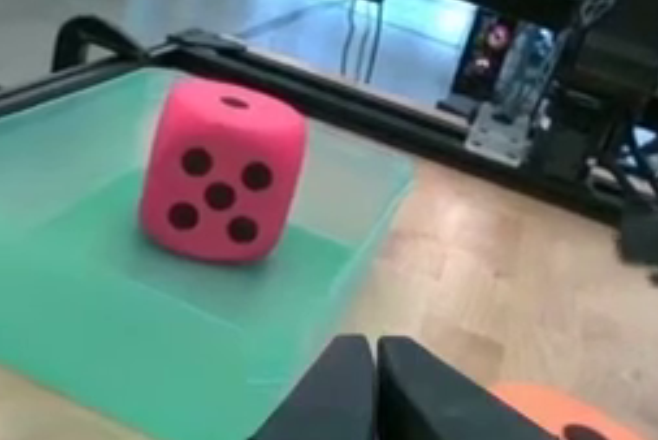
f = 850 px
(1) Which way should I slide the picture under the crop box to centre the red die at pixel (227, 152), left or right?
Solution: right
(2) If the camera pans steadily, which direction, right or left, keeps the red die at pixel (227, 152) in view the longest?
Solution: left
